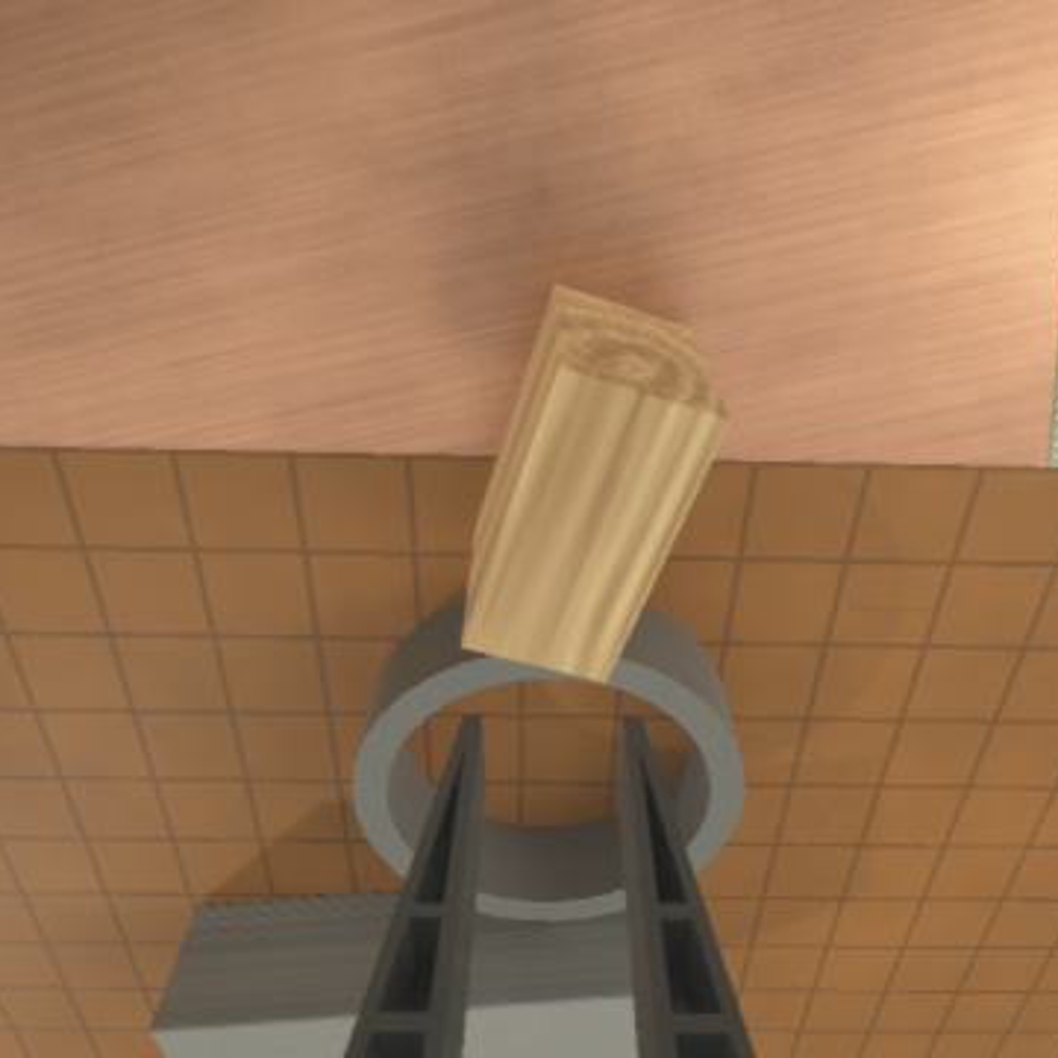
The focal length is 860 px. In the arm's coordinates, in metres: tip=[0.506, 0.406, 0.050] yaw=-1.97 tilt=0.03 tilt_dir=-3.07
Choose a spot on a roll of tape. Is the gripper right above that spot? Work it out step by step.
Roll of tape: at (545, 853)
Going straight down, the gripper lands at: (550, 595)
Error right in the image ≈ -0.001 m
Error up in the image ≈ -0.112 m
Image right, in the arm's axes = (cos(yaw), sin(yaw)) = (cos(-1.97), sin(-1.97)) = (-0.389, -0.921)
Image up, in the arm's axes = (-sin(yaw), cos(yaw)) = (0.921, -0.389)
Move = error right · image right + error up · image up = -0.001 · (-0.389, -0.921) + (-0.112) · (0.921, -0.389) = (-0.103, 0.044) m
Target = tip + move = (0.506, 0.406) + (-0.103, 0.044) = (0.403, 0.450) m
Distance to move = √((-0.103)² + 0.044²) = 0.112 m
Lined up (within 0.02 m)? 0.112 ≥ 0.02, so no
